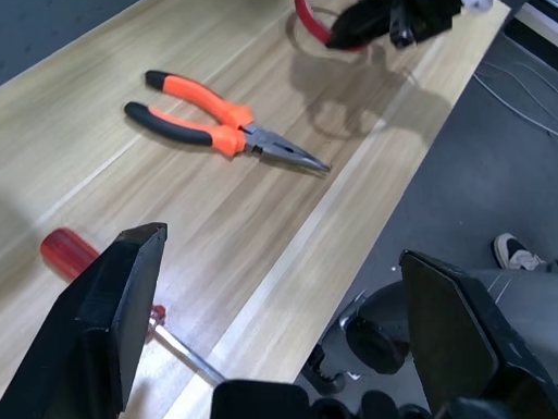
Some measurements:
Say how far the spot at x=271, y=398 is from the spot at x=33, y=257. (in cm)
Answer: I'd say 26 centimetres.
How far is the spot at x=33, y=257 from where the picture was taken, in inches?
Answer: 10 inches from the camera.
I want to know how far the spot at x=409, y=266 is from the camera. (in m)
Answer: 0.12 metres, roughly.
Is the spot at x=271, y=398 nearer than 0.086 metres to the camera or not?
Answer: Yes
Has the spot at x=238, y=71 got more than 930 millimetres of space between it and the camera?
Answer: No
